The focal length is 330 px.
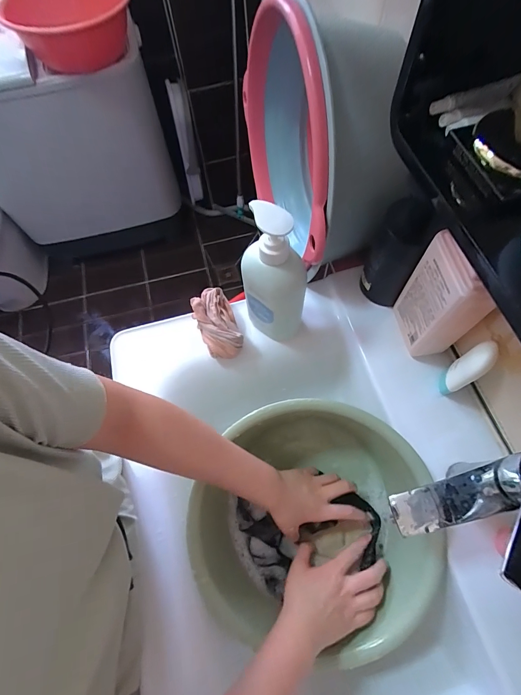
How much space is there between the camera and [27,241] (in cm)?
159.2

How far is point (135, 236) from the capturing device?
165.6 centimetres

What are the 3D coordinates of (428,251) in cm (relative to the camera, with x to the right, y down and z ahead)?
(19.4, -11.1, 38.3)

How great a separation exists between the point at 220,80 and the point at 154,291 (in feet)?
3.14

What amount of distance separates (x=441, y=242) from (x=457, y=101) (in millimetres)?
132

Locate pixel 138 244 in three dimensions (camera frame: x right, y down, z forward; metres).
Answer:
(-0.632, -0.535, 1.719)

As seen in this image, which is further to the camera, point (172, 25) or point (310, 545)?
point (172, 25)

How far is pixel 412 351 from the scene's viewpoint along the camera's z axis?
0.48 meters

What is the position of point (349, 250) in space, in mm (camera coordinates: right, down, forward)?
(145, -158, 541)

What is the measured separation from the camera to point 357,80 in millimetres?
394

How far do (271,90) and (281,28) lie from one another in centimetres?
10.6

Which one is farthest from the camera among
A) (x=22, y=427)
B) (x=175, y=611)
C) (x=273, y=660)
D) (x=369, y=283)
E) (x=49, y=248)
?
(x=49, y=248)

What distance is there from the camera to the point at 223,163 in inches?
60.96

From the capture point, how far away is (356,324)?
52.6cm

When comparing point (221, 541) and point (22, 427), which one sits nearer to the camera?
point (22, 427)

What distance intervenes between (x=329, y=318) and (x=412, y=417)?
202 mm

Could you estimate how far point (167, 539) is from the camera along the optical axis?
421 mm

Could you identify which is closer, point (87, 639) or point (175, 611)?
point (87, 639)

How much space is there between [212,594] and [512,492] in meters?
0.35

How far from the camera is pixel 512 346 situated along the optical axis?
38.0 cm

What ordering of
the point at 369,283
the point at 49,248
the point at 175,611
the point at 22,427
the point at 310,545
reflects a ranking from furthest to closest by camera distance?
the point at 49,248 → the point at 369,283 → the point at 310,545 → the point at 175,611 → the point at 22,427

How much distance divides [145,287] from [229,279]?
428 mm

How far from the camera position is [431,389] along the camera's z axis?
18.84 inches
